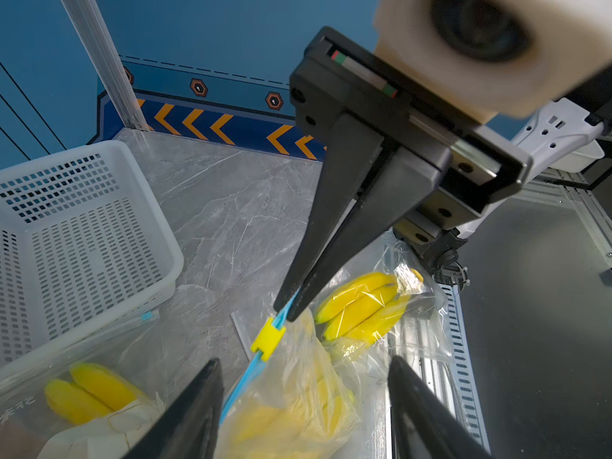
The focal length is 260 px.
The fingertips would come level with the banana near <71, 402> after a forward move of one hundred thirty-four millimetres.
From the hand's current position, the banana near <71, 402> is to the left.
